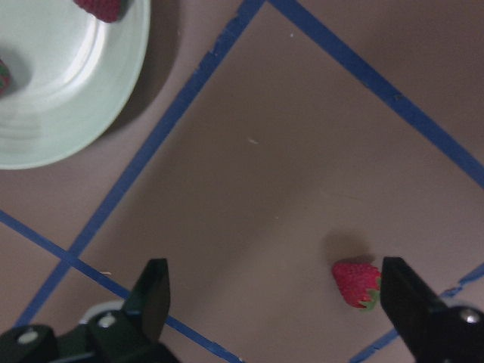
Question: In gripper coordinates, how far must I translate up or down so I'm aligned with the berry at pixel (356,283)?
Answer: 0.044m down

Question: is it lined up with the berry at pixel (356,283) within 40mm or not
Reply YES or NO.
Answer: NO

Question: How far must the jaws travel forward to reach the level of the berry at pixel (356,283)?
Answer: around 0.068m

